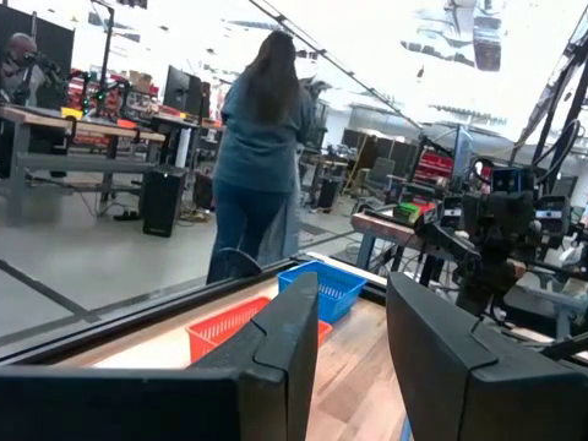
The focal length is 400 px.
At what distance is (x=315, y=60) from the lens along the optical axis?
16.997 ft

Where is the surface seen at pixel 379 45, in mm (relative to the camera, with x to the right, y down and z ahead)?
(1073, -2191, 4918)

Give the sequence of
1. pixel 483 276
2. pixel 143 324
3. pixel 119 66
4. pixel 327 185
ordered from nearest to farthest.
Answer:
pixel 143 324 < pixel 483 276 < pixel 119 66 < pixel 327 185

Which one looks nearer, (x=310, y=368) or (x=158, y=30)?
(x=310, y=368)

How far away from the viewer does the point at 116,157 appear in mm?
3782

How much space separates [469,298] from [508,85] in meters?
4.775

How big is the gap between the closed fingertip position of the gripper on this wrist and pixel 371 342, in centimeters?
54.3

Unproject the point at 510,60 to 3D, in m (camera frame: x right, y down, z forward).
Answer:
(2.520, -1.865, 4.447)

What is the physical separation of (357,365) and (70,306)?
2.141m

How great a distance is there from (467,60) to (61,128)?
170.57 inches

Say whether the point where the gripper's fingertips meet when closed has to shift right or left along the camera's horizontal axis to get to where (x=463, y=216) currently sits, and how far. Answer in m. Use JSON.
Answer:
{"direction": "right", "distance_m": 0.245}

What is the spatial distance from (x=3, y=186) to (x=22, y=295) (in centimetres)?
148.8

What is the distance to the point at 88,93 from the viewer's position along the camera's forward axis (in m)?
3.713

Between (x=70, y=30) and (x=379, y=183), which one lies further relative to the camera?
(x=379, y=183)

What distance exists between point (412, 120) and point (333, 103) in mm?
1055

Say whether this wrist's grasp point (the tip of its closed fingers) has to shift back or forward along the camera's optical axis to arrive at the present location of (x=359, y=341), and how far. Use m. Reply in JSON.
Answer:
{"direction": "forward", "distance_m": 0.500}

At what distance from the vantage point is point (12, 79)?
3.265 m

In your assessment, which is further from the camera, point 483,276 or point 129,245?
point 129,245

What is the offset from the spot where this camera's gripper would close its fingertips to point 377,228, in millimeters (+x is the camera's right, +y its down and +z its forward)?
(376, 17, 1723)

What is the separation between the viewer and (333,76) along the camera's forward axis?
5.168 meters

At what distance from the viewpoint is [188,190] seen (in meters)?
4.855

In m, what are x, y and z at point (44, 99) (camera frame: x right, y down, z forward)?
(-2.035, -0.989, 3.370)

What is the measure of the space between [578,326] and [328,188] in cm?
388.2

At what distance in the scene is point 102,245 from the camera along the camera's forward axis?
125.53 inches

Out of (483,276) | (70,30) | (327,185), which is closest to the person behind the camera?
(483,276)

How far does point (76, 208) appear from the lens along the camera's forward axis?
12.897 ft

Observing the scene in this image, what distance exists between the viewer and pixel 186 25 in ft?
15.704
